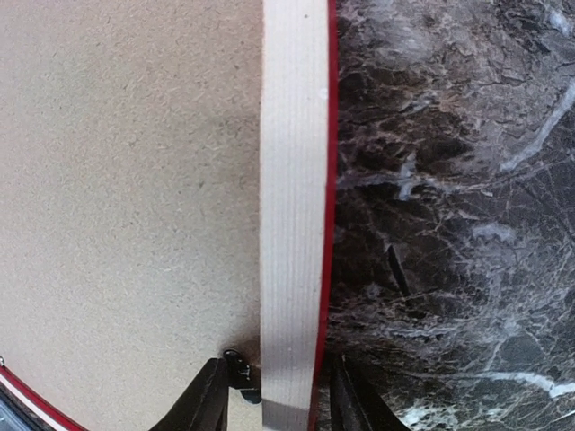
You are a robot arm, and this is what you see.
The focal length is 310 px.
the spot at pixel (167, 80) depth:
9.1 centimetres
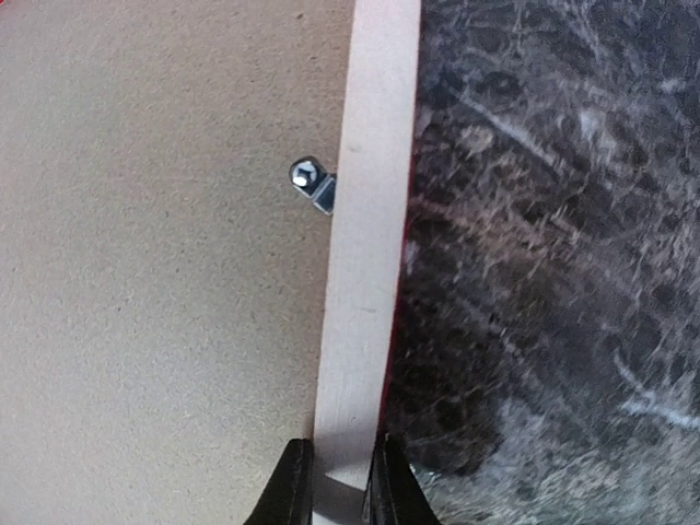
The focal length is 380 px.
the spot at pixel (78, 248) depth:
11.0 centimetres
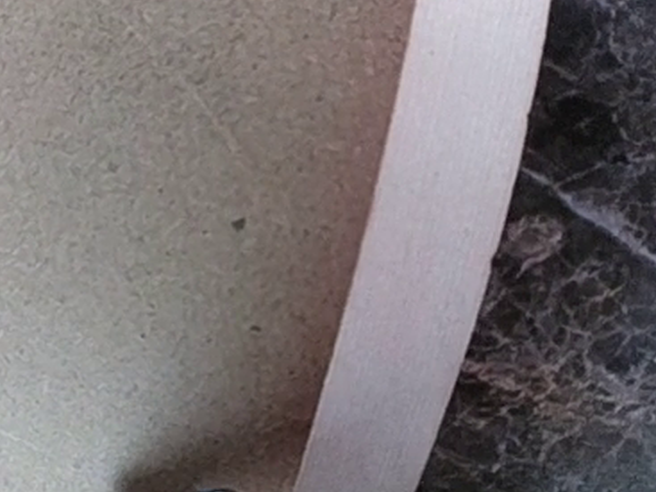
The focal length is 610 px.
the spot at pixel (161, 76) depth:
8.9 centimetres
